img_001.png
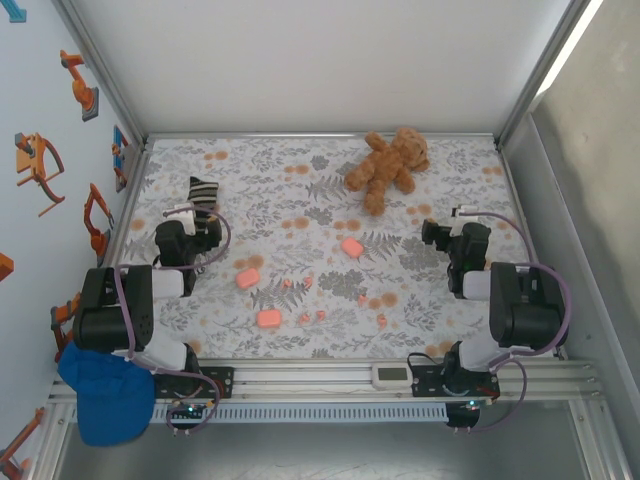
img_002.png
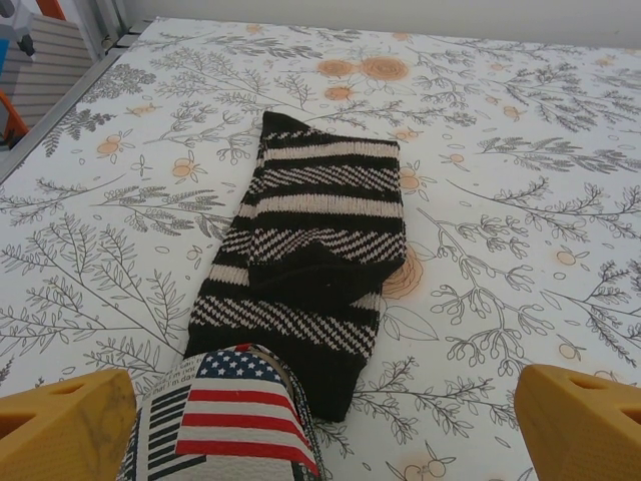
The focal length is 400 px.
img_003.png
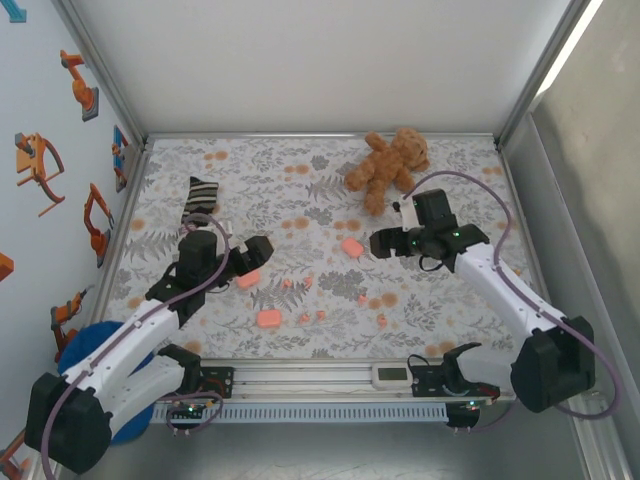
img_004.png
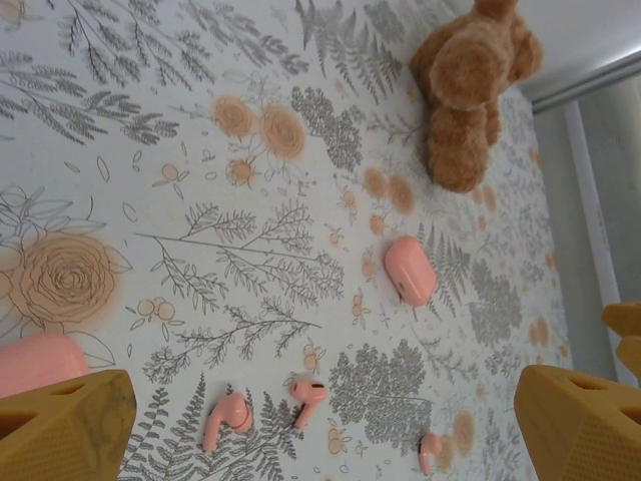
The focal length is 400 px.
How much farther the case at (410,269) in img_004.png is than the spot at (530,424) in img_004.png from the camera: 24.4 cm.
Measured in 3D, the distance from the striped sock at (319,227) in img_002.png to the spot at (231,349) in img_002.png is 7.7 cm.
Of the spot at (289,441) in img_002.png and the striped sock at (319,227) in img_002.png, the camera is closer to the spot at (289,441) in img_002.png.
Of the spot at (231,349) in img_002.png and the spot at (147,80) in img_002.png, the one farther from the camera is the spot at (147,80) in img_002.png.
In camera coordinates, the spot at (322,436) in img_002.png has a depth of 15.1 cm.
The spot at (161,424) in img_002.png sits 12.8 cm from the camera.
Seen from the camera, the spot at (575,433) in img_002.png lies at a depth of 7.5 cm.
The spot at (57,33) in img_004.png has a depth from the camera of 19.6 cm.
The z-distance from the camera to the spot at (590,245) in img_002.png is 21.2 cm.
